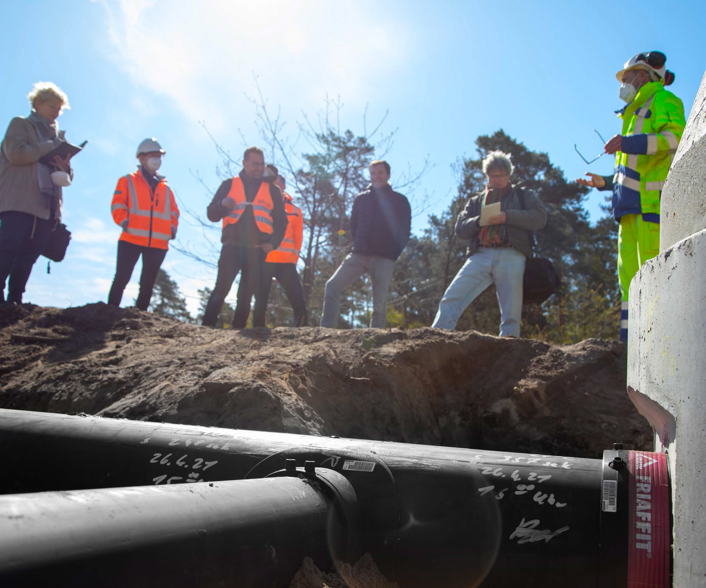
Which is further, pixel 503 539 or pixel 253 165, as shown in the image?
pixel 253 165

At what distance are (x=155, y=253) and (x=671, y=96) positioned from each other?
16.4ft

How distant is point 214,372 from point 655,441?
2.85 meters

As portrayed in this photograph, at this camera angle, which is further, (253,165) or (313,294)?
(313,294)

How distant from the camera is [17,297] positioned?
598cm

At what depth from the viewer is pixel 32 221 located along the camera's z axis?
5.67 meters

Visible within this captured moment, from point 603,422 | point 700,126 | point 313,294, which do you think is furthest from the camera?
point 313,294

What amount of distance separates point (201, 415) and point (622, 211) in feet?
10.3

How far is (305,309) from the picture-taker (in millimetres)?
6859

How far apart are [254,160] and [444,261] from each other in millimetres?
13149

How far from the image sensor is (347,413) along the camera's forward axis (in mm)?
3990

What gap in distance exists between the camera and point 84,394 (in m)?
4.20

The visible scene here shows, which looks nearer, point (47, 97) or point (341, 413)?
point (341, 413)

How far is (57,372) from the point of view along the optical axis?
452 centimetres

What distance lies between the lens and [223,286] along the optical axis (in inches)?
241

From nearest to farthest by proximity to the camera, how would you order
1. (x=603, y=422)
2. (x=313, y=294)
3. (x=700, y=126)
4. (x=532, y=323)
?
(x=700, y=126) < (x=603, y=422) < (x=532, y=323) < (x=313, y=294)

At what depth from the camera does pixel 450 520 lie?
6.01ft

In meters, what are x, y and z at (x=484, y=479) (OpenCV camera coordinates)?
(0.42, 0.59, 1.87)

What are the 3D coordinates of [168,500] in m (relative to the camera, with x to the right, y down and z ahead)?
(-0.40, 0.45, 1.28)

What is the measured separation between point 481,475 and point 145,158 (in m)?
5.63

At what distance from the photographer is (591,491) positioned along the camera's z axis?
1747mm

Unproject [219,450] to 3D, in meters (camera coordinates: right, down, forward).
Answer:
(-0.51, 0.60, 2.23)

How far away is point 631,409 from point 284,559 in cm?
319
